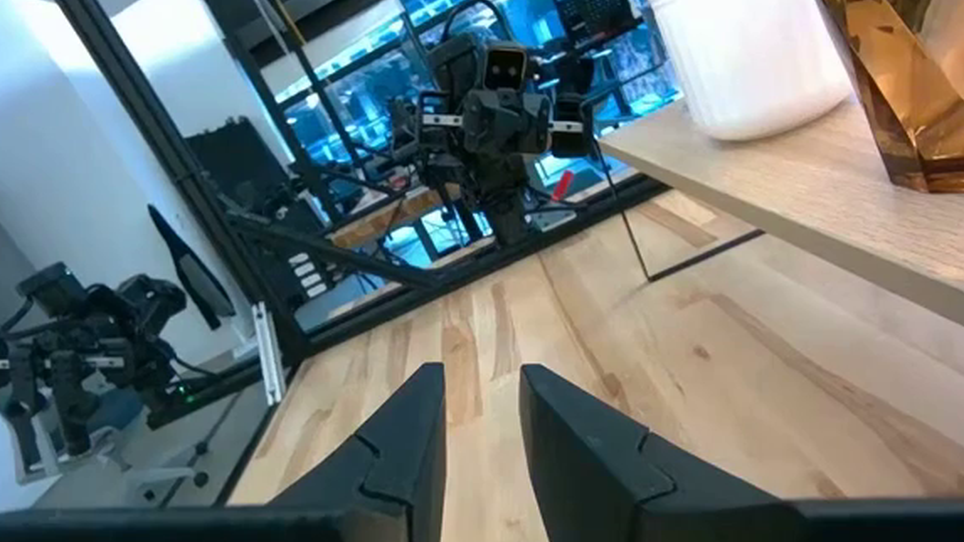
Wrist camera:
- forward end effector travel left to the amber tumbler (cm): 9
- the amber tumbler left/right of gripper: right
